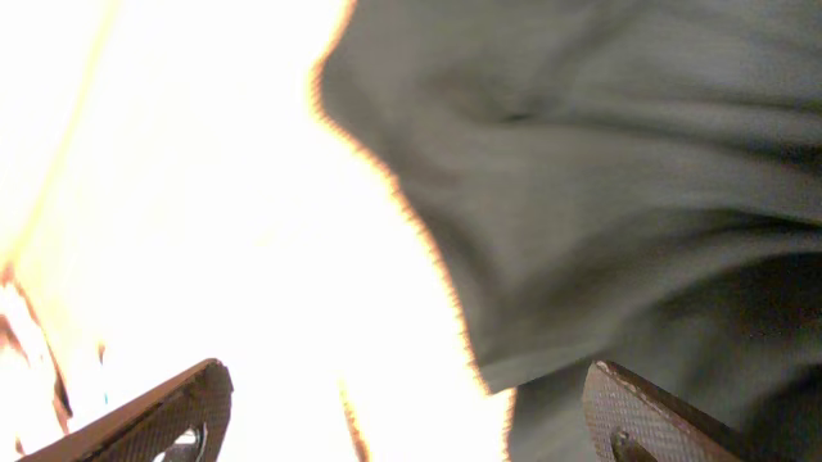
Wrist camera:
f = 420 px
(1) Which way, and how far, should the hand shift sideways to be centered on the black garment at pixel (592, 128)?
Solution: Right: 8.1cm.
(2) Along the approach direction, how far is the black garment past the fingertips?
Solution: 11.3cm.
